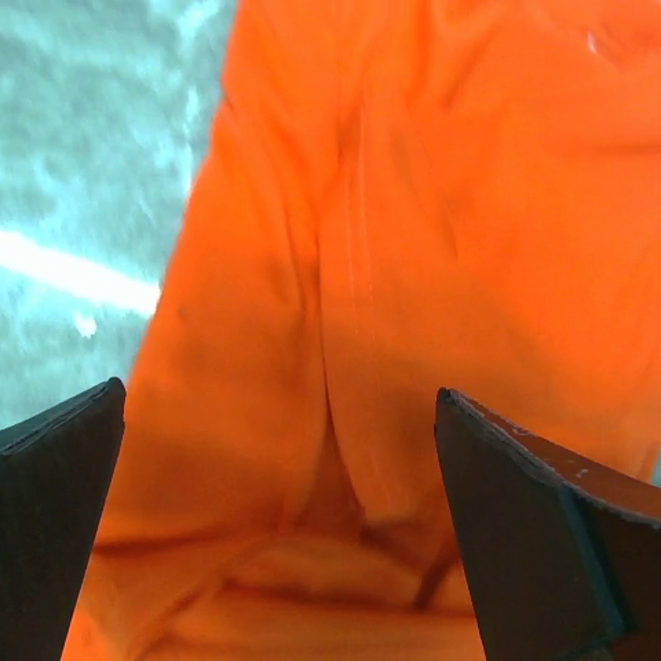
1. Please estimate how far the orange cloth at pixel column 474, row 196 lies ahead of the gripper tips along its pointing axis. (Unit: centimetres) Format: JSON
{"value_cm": 9.4}
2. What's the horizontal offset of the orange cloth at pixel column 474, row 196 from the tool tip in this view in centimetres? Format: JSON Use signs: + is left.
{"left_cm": -7.3}
